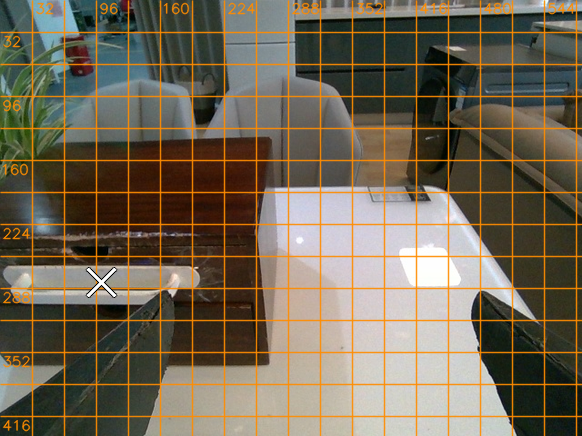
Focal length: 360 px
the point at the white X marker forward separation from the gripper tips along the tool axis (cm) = 22.1
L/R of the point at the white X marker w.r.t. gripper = left
